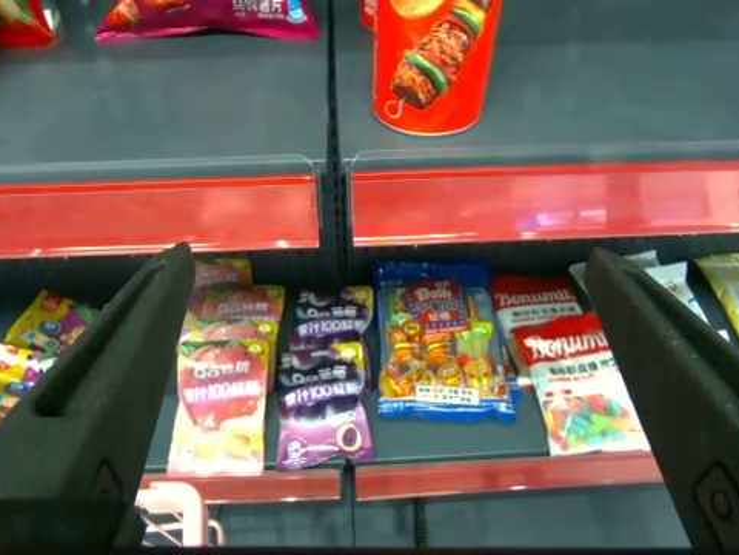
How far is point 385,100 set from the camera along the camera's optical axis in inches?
11.04

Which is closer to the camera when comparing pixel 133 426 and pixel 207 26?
pixel 133 426

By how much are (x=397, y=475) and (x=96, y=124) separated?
466 mm

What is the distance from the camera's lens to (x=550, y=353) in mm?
620

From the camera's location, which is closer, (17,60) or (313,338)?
(17,60)

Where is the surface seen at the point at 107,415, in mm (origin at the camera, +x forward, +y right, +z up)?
(76, -41, -22)

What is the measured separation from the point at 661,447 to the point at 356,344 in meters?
0.55

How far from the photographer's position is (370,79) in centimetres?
32.7

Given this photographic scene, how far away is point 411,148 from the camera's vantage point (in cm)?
26.5

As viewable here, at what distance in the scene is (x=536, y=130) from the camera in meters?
0.28

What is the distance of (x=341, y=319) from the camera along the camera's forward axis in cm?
67.0

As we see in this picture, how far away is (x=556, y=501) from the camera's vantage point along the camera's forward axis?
3.014 feet

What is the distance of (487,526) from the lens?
35.08 inches

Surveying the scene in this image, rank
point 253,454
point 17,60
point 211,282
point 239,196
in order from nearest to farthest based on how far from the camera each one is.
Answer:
point 239,196 → point 17,60 → point 253,454 → point 211,282

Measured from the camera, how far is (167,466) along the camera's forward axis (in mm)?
556

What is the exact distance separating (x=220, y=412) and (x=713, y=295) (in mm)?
712

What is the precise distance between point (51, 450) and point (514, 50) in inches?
14.34

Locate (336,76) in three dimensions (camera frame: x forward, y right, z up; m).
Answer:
(0.330, -0.021, 0.132)

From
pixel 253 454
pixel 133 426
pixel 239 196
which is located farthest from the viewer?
pixel 253 454

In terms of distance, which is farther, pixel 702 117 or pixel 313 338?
pixel 313 338

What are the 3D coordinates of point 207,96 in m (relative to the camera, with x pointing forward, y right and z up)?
(0.314, -0.102, 0.114)

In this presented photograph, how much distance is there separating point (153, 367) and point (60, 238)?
214mm

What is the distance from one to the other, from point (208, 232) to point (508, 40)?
255 millimetres
